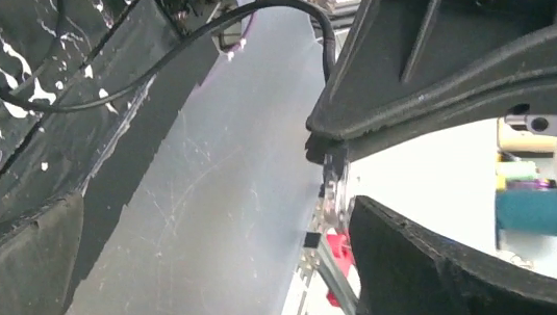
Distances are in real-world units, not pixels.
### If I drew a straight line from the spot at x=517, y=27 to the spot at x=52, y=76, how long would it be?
Approximately 33.0 cm.

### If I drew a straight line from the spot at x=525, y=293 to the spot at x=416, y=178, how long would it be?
Approximately 280.3 cm.

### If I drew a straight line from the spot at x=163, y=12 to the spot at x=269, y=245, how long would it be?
Approximately 37.9 cm.

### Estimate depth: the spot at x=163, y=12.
About 48.1 cm from the camera.

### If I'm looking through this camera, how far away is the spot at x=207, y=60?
55.1 cm from the camera.

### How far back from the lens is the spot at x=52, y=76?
About 35.4 cm from the camera.

